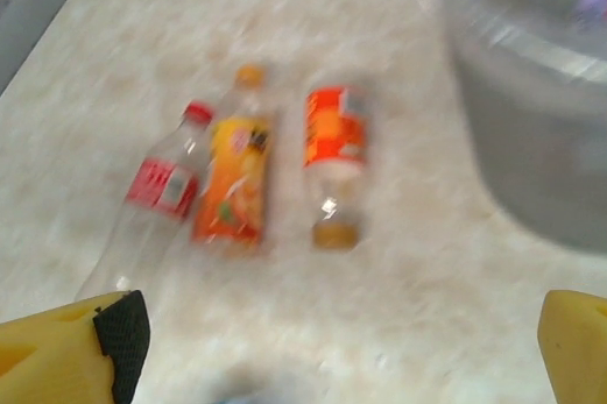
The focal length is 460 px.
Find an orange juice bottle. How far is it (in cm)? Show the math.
Pixel: (230, 217)
Endpoints: (211, 150), (266, 160)
Span in the image = sqrt((266 - 211)^2 + (160 - 150)^2) = 56 px
Actual span ≈ 5.4 cm
Distance from the camera = focal length * actual span / span in the image = 460 * 5.4 / 56 = 44.4 cm
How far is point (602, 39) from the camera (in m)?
0.147
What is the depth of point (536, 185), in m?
0.301
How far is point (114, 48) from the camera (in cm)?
66.4
